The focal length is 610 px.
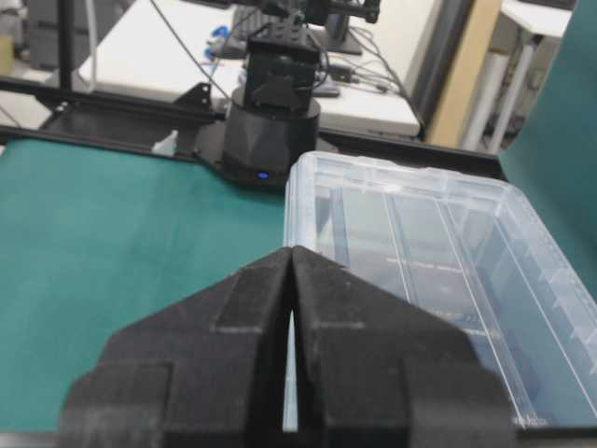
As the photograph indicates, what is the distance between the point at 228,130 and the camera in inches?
31.54

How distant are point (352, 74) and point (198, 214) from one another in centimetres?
70.6

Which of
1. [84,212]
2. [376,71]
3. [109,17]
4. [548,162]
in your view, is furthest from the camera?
[109,17]

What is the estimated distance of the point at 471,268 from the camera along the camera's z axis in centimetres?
49.6

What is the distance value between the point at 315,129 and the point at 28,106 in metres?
0.52

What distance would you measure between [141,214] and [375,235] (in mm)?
305

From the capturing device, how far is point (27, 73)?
2.76 metres

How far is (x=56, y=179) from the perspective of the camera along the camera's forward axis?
0.74 meters

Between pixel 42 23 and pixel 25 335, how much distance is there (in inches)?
104.14

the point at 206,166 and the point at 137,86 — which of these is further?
the point at 137,86

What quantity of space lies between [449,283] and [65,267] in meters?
0.37

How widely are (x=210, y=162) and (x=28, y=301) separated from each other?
12.94 inches

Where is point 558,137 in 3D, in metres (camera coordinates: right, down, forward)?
(0.361, -0.130, 0.830)

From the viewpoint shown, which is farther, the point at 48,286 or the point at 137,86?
the point at 137,86

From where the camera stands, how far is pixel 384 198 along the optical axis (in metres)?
0.51

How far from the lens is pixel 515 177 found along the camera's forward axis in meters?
0.95

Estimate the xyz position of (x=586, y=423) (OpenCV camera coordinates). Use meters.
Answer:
(0.169, 0.111, 0.351)

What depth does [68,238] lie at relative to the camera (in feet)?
2.11

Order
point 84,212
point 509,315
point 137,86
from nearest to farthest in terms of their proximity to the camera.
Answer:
point 509,315
point 84,212
point 137,86

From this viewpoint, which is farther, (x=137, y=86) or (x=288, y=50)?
(x=137, y=86)

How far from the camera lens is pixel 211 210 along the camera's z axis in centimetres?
73.6

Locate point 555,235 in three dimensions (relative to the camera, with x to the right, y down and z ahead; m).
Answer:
(0.344, 0.004, 0.800)

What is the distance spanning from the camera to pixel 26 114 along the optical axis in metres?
1.01
